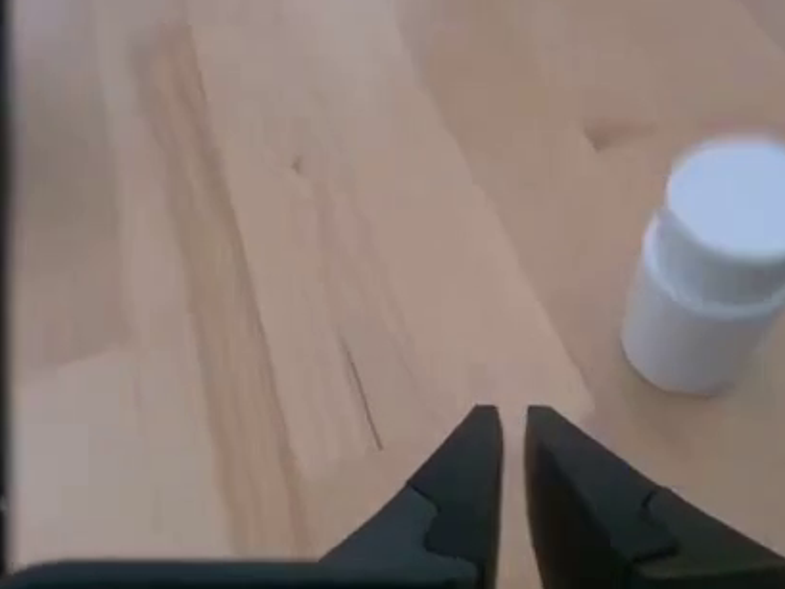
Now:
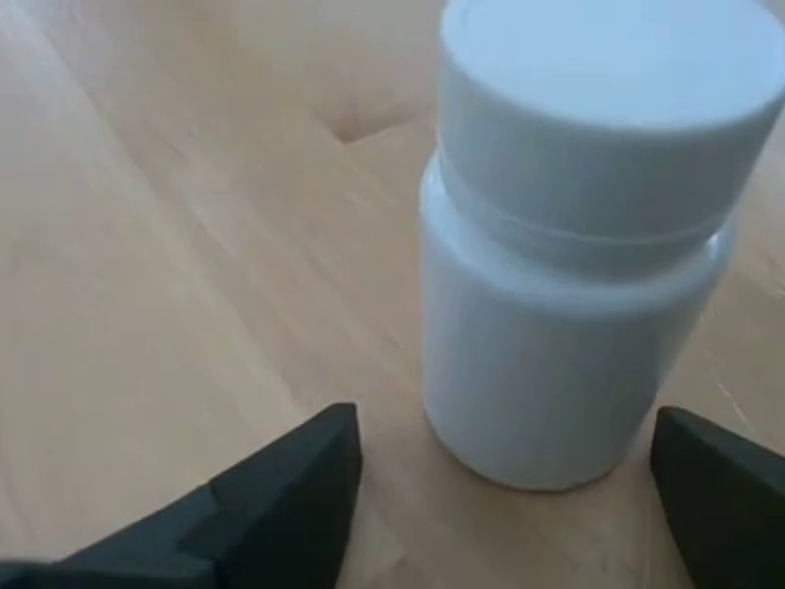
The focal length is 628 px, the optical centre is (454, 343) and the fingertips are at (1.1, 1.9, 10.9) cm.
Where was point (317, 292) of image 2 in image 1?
[568, 254]
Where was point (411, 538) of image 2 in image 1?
[599, 400]
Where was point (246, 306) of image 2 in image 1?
[526, 257]
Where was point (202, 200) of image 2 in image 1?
[500, 184]
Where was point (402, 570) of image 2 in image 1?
[593, 415]
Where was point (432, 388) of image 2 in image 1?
[634, 336]
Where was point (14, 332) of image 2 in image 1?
[409, 257]
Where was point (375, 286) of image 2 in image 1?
[603, 255]
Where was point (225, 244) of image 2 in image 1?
[515, 215]
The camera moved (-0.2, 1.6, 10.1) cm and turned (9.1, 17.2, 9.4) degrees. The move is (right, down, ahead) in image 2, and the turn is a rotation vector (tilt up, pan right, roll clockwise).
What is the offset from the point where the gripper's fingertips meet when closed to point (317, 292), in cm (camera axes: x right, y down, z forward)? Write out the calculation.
Match in image 1: (568, 254)
Lens distortion: small
With the camera's turn undone = (568, 254) rotated by (-9.1, -17.2, -9.4) degrees = (370, 353)
Parallax in y = 353 - 292 = 61 px
Pixels from centre = 353 - 343 = 10 px
Depth = (focal length * move down - pixels from centre * move ahead) / parallax = (628 * 1.6 - 10 * 10.1) / 61 = (1004.8 - 101) / 61 = 903.8 / 61 = 14.8 cm
Right of the camera = (x - centre x) * depth / focal length = (317 - 454) * 14.8 / 628 = -3.2 cm
Down from the camera = (y - centre y) * depth / focal length = (292 - 343) * 14.8 / 628 = -1.2 cm
Offset = (right, down, depth) - fingertips = (-3.2, -1.2, 14.8) - (1.1, 1.9, 10.9) = (-4.3, -3.1, 3.9) cm
Between the fingers? no
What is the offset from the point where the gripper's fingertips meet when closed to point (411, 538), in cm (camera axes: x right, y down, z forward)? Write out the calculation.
Match in image 1: (599, 400)
Lens distortion: small
With the camera's turn undone = (599, 400) rotated by (-9.1, -17.2, -9.4) degrees = (425, 491)
Parallax in y = 491 - 538 = -47 px
Pixels from centre = 491 - 343 = 148 px
Depth = (focal length * move down - pixels from centre * move ahead) / parallax = (628 * 1.6 - 148 * 10.1) / (-47) = (1004.8 - 1494.8) / (-47) = -490 / (-47) = 10.4 cm
Right of the camera = (x - centre x) * depth / focal length = (411 - 454) * 10.4 / 628 = -0.7 cm
Down from the camera = (y - centre y) * depth / focal length = (538 - 343) * 10.4 / 628 = 3.2 cm
Offset = (right, down, depth) - fingertips = (-0.7, 3.2, 10.4) - (1.1, 1.9, 10.9) = (-1.8, 1.3, -0.5) cm
Between the fingers? maybe
